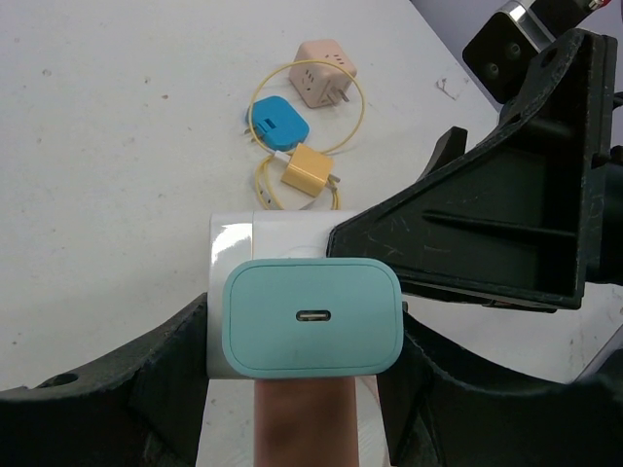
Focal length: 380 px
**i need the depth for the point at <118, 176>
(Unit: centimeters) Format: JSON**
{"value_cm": 34.5}

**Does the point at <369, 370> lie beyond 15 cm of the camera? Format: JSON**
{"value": false}

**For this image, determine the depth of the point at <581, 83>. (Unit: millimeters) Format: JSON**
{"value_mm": 130}

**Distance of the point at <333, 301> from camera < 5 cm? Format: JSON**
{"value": false}

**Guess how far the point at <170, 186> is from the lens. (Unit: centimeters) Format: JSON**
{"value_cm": 36.1}

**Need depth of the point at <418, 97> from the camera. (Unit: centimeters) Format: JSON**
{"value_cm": 58.4}

